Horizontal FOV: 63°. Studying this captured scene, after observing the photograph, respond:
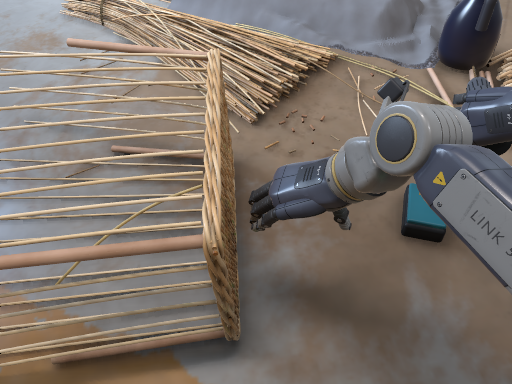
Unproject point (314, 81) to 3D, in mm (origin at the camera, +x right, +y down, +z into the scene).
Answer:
(153, -289, 1082)

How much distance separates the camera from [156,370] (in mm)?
607

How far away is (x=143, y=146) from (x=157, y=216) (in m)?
0.217

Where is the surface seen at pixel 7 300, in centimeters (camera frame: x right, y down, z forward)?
(-41.9, 18.3, 69.7)

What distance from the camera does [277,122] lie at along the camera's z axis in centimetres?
97.7

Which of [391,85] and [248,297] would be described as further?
[248,297]

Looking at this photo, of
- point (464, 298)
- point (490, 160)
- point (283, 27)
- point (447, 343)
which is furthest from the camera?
point (283, 27)

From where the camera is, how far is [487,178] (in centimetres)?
30.2

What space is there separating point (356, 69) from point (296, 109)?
9.56 inches

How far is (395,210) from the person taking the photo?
2.568ft

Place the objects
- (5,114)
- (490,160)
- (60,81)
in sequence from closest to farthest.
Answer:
(490,160)
(5,114)
(60,81)

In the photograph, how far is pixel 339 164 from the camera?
41.9 centimetres

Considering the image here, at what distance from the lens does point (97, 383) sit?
1.966ft

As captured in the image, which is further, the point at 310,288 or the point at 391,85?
the point at 310,288

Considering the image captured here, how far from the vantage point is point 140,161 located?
911 millimetres

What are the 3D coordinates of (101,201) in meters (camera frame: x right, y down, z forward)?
(-0.313, 0.019, 0.837)

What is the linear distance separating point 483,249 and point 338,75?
2.847ft

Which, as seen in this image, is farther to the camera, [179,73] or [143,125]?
[179,73]

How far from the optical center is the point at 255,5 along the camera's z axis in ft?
4.238

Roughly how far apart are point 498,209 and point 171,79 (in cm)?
97.6

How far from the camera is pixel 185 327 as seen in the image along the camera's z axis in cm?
64.9

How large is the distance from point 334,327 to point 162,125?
0.617 metres

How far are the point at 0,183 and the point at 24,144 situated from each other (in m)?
0.125
